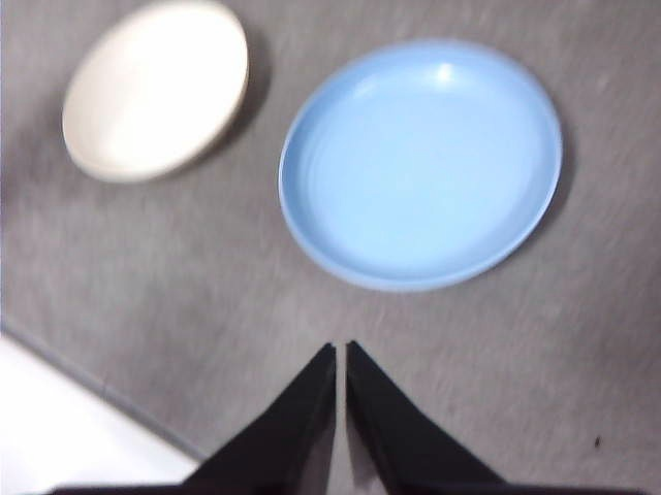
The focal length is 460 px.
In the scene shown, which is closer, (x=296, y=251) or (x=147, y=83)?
(x=296, y=251)

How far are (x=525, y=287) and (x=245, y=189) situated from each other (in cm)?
23.3

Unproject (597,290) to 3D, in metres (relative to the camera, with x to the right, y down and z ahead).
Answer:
(0.161, 0.028, 0.292)

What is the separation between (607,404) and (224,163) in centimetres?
33.6

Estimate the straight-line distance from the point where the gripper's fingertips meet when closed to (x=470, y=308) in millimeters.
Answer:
206

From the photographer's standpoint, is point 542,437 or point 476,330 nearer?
point 542,437

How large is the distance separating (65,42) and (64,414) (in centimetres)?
42.1

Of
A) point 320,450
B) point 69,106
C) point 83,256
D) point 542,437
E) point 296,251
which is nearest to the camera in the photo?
point 320,450

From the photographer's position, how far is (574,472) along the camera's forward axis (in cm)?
26.3

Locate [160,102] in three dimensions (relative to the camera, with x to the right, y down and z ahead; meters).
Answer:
(-0.169, -0.137, 0.445)

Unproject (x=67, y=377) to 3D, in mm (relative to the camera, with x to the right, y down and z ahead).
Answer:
(-222, 108, 384)

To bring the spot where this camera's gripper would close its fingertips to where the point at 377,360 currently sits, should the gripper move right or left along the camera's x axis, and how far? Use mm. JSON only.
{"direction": "right", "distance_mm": 25}

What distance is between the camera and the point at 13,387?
1.296ft

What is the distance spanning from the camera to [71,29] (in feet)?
1.801

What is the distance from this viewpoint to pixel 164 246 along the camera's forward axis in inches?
15.76

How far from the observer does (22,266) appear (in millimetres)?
441

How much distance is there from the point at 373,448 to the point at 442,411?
23.1 centimetres

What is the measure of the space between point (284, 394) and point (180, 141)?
14.67 inches

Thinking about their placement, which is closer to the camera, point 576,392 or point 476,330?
point 576,392

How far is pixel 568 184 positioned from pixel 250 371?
260mm

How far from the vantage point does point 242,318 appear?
35.6 cm

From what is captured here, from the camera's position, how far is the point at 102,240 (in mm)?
423

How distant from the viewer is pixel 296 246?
0.364m

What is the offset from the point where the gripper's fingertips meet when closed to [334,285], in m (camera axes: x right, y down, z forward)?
(-0.004, -0.001, 0.221)

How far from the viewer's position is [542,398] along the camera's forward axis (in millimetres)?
280

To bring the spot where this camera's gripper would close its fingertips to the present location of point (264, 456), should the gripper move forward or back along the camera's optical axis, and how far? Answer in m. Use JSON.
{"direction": "back", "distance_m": 0.051}

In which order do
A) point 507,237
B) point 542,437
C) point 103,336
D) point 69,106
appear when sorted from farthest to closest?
point 69,106 → point 103,336 → point 507,237 → point 542,437
